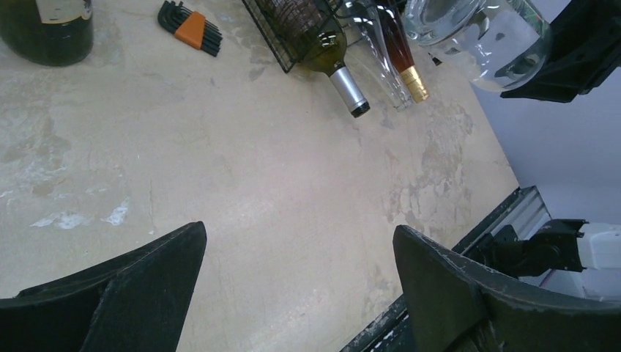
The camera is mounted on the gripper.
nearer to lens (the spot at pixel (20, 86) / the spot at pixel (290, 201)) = The spot at pixel (20, 86)
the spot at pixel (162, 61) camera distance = 14.5 in
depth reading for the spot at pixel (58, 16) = 10.0 in
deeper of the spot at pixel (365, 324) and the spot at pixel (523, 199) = The spot at pixel (523, 199)
